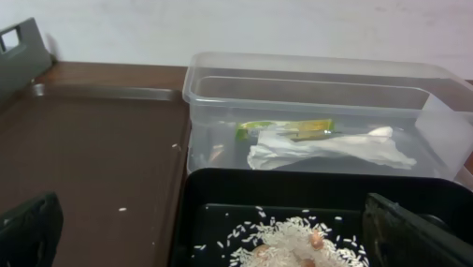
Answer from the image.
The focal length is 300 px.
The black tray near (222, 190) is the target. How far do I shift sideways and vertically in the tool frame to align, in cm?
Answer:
1.5 to the right; 12.9 down
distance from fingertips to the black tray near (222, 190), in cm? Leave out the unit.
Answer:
21.5
